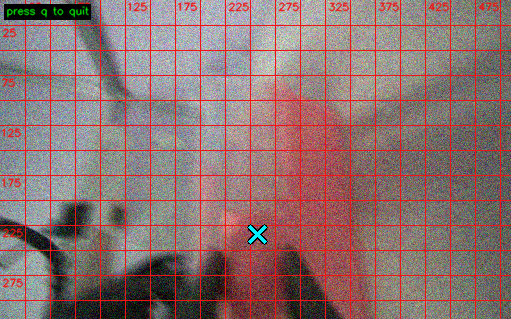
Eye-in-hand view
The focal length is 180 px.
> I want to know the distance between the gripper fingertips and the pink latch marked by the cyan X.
0.015 m
